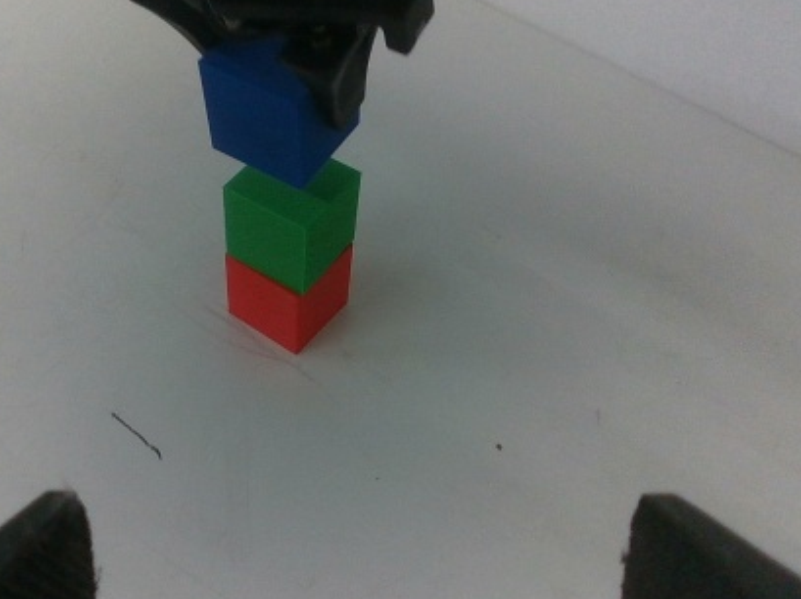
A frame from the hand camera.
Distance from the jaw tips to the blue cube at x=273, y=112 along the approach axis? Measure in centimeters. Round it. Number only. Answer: 26
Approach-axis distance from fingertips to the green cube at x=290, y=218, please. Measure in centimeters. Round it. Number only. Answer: 30
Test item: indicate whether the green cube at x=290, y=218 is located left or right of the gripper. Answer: left
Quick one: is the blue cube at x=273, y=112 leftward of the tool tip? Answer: yep
